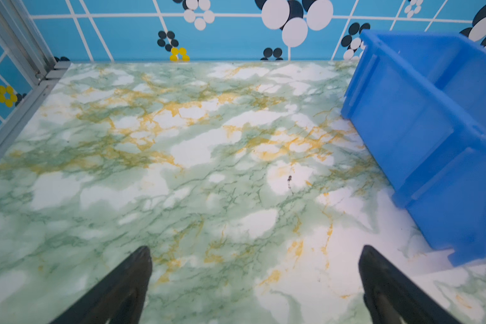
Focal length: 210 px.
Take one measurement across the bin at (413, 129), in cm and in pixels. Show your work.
True size ≈ 26.5 cm
Opposite edges: (443, 34), (443, 249)
Size in the image = 249 - 34 = 215 px
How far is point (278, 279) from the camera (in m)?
0.18
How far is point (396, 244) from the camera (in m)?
0.21
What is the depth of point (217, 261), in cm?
18.9
